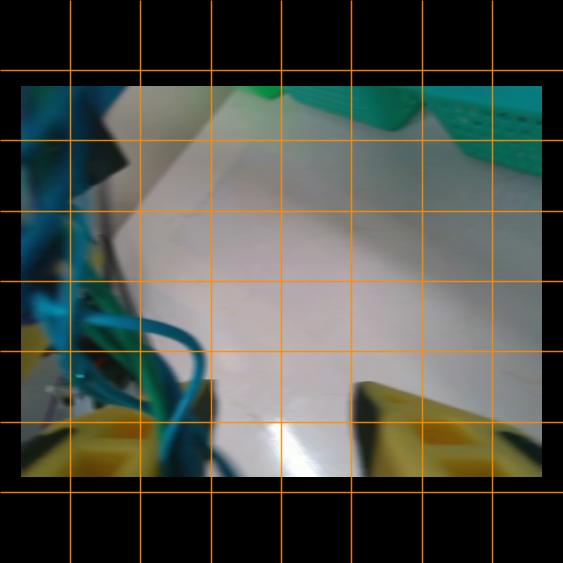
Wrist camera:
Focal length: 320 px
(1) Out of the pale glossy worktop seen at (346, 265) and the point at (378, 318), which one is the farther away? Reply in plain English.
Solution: Ranking the pale glossy worktop seen at (346, 265) and the point at (378, 318) by depth, the farther comes out as the pale glossy worktop seen at (346, 265).
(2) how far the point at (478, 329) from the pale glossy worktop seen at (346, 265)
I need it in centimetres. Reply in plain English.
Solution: The distance of the point at (478, 329) from the pale glossy worktop seen at (346, 265) is about 11.6 cm.
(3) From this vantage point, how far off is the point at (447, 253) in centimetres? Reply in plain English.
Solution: Along the camera's viewing axis, the point at (447, 253) is 24.0 cm out.
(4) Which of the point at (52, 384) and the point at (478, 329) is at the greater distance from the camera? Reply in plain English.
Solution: Of the point at (52, 384) and the point at (478, 329), the camera is farther from the point at (52, 384).
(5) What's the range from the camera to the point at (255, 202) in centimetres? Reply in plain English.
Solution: The camera's distance to the point at (255, 202) comes out to 40.9 cm.
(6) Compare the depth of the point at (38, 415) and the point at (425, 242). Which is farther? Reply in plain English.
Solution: Of the point at (38, 415) and the point at (425, 242), the camera is farther from the point at (38, 415).
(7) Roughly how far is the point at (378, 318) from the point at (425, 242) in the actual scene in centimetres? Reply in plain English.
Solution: Straight-line distance, the point at (378, 318) to the point at (425, 242): 7.3 cm.
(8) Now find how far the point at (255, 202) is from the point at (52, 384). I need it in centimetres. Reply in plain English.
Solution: The 3D distance between the point at (52, 384) and the point at (255, 202) comes to 42.3 cm.
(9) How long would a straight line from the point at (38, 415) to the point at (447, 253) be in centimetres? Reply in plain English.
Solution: The distance separating the point at (38, 415) and the point at (447, 253) is roughly 57.9 cm.
